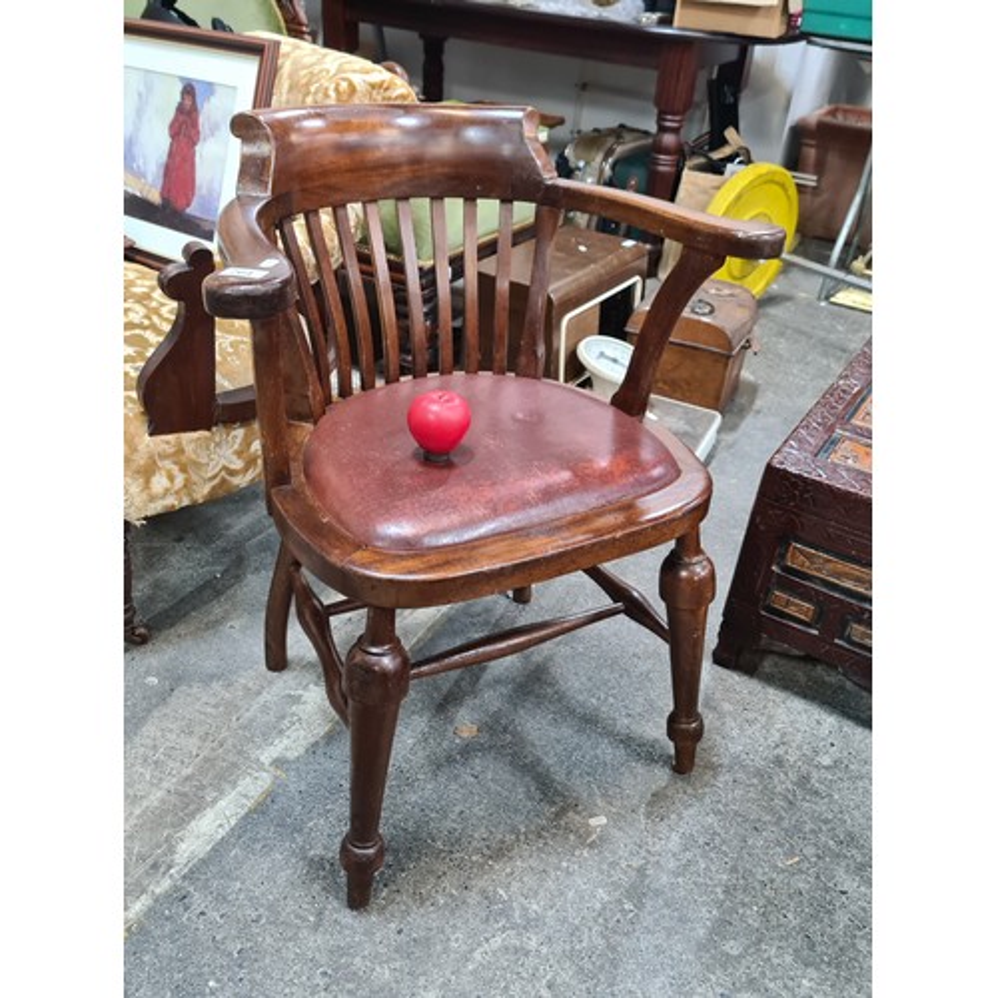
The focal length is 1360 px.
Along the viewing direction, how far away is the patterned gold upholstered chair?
It's about 1.71 meters away.
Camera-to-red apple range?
Somewhere near 1.50 meters.
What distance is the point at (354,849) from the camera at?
It's about 1.56 meters away.
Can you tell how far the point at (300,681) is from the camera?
That's 1.84 meters.
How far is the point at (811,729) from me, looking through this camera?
About 1.84 meters.
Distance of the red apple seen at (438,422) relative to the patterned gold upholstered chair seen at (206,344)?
Looks like 0.38 meters.
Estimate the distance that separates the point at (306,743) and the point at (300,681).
About 0.11 meters apart.
